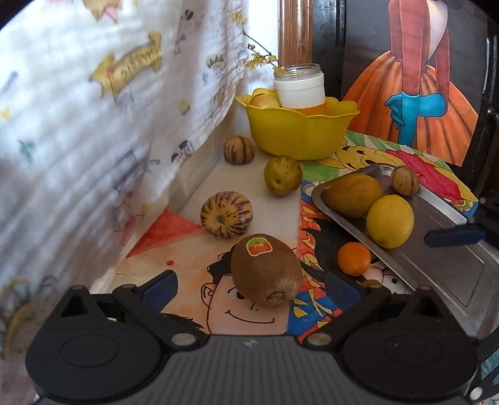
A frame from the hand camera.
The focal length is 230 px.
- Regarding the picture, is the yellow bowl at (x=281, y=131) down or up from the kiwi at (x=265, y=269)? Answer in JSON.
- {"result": "up"}
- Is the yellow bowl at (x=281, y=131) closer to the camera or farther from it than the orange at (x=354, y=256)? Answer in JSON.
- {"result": "farther"}
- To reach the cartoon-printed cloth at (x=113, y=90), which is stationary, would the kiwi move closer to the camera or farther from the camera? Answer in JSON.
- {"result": "closer"}
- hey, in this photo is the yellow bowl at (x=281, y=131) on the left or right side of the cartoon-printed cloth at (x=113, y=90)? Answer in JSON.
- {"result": "right"}
